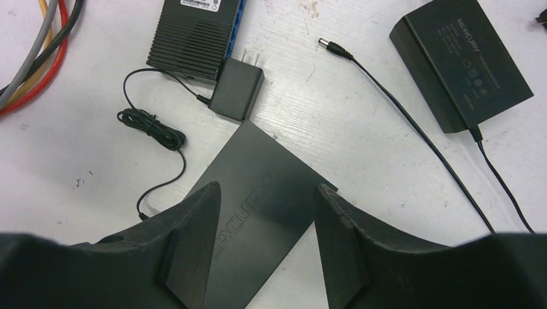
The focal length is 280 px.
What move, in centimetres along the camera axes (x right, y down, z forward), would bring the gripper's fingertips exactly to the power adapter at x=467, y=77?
(15.7, -7.8, 6.8)
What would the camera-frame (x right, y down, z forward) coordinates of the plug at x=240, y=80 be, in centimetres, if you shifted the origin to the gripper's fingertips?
(-2.4, -8.2, 9.2)
